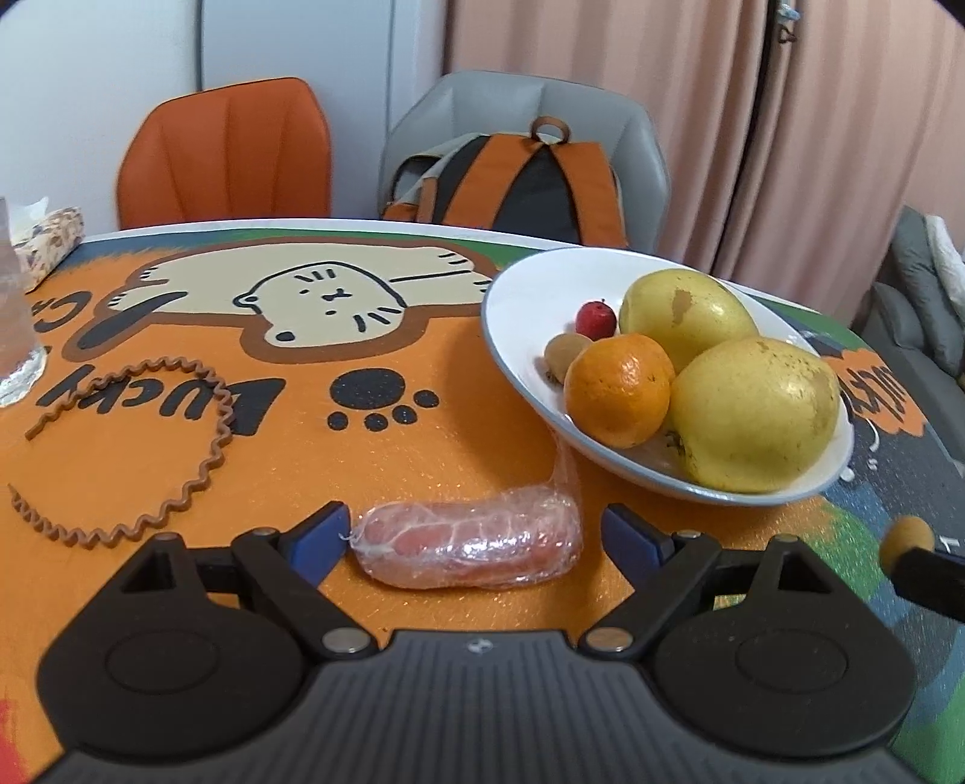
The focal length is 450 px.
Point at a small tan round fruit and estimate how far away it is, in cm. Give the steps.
Position in the image: (564, 341)
Endpoints: (549, 371), (576, 333)
Apparent span = √((576 - 549)² + (371 - 333)²) = 47 px
Actual span ≈ 2.3 cm
Distance = focal length · actual span / apparent span = 450 · 2.3 / 47 = 22.0 cm
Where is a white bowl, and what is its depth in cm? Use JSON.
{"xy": [531, 303], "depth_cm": 23.7}
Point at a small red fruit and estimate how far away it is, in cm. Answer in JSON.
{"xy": [594, 319], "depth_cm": 24.2}
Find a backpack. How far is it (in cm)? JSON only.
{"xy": [514, 183], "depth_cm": 58.3}
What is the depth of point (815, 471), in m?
0.147
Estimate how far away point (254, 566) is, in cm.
7.8
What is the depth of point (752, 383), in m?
0.133
